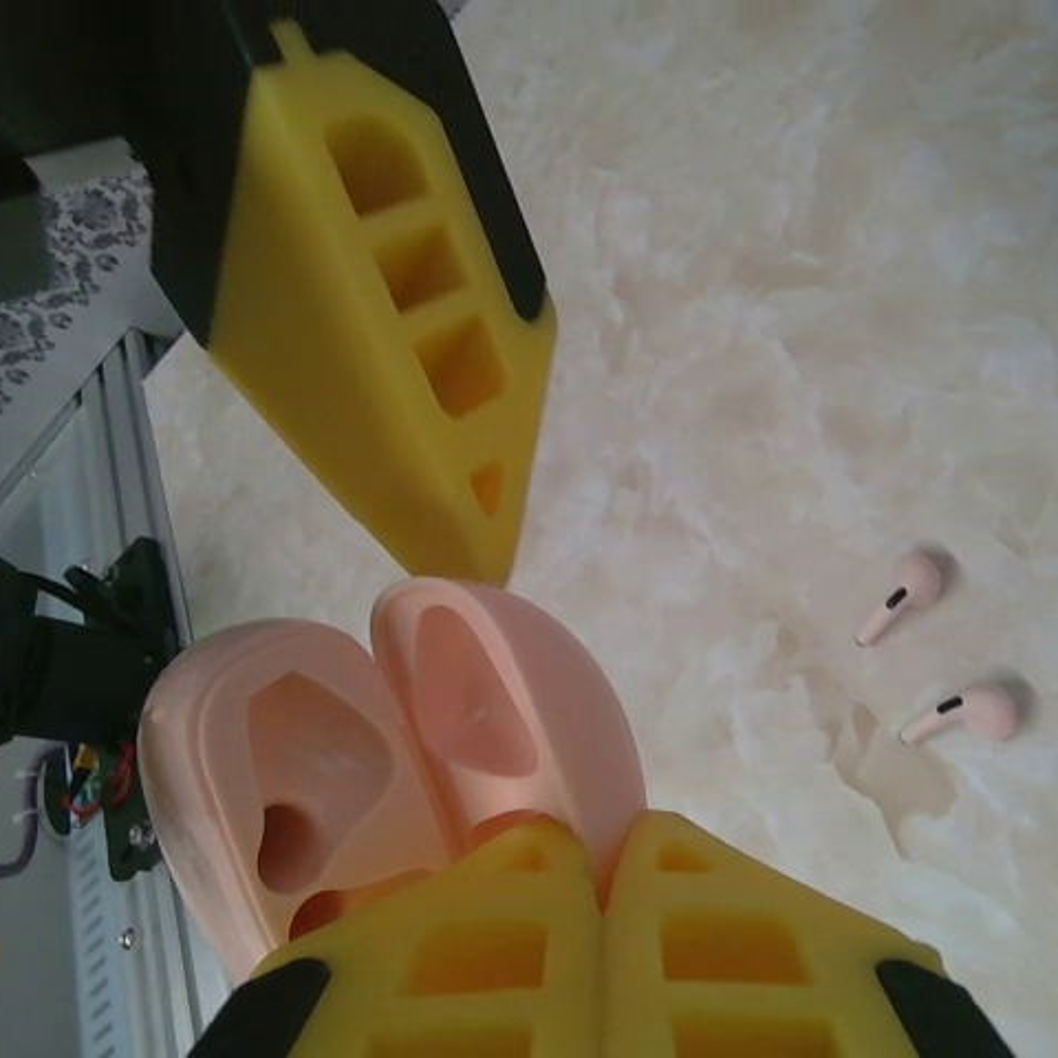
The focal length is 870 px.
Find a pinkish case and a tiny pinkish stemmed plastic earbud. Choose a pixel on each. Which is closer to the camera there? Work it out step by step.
Pinkish case: at (316, 772), depth ~ 8.6 cm
Tiny pinkish stemmed plastic earbud: at (986, 710), depth ~ 24.0 cm
Comparison: 8.6 < 24.0
Answer: pinkish case
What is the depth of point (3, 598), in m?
0.416
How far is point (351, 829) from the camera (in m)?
0.088
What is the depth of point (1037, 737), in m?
0.239
